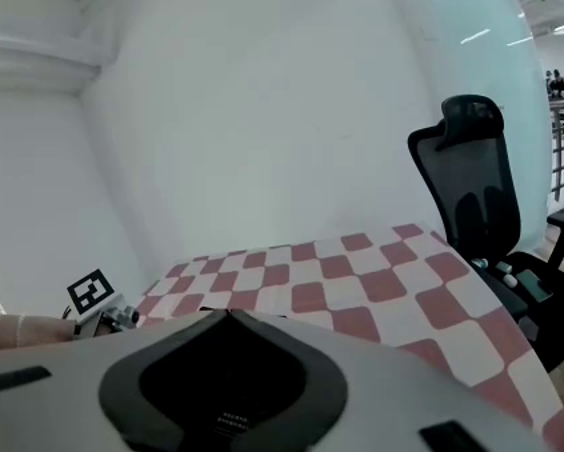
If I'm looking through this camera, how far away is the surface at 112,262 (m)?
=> 1.136 metres
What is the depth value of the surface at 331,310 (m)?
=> 0.356 metres
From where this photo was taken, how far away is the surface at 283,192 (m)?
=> 1.090 metres
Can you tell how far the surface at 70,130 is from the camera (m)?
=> 0.822 metres
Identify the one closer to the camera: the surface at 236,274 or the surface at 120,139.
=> the surface at 236,274
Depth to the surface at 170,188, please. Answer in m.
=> 1.123 metres
